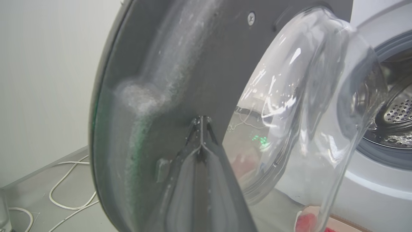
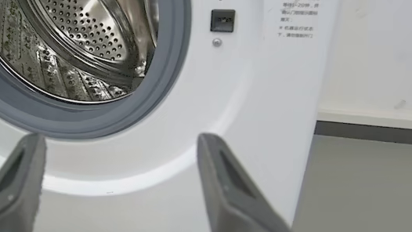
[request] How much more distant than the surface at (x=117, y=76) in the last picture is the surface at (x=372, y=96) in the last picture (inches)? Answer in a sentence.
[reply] The depth of the surface at (x=372, y=96) in the last picture exceeds that of the surface at (x=117, y=76) in the last picture by 8.2 inches.
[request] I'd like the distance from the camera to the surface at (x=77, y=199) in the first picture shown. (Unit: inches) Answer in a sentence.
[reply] In camera coordinates, the surface at (x=77, y=199) in the first picture shown has a depth of 24.2 inches.
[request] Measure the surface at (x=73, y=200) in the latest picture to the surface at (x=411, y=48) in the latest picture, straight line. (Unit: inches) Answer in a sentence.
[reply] Taking depth into account, the surface at (x=73, y=200) in the latest picture and the surface at (x=411, y=48) in the latest picture are 32.1 inches apart.
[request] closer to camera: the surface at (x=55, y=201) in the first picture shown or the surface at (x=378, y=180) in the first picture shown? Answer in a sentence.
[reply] Between the surface at (x=378, y=180) in the first picture shown and the surface at (x=55, y=201) in the first picture shown, the nearer to the camera turns out to be the surface at (x=378, y=180) in the first picture shown.
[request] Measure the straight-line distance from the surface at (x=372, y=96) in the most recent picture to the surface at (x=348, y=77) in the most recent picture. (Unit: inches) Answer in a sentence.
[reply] In the real scene, the surface at (x=372, y=96) in the most recent picture and the surface at (x=348, y=77) in the most recent picture are separated by 3.0 inches, point to point.
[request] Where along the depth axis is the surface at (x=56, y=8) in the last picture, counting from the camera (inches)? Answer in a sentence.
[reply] The surface at (x=56, y=8) in the last picture has a depth from the camera of 31.1 inches.
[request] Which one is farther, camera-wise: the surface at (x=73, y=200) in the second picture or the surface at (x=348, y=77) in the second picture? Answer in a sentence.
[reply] Out of the surface at (x=73, y=200) in the second picture and the surface at (x=348, y=77) in the second picture, the one further from the camera is the surface at (x=348, y=77) in the second picture.
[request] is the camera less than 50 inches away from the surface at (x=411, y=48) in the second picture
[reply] yes
